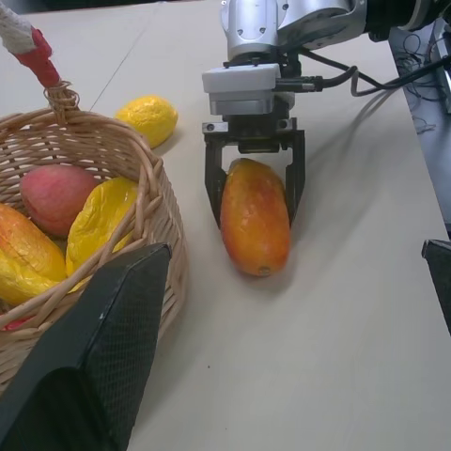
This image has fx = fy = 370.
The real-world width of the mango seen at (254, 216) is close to fifty-two millimetres.
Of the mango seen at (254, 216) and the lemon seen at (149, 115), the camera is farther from the lemon.
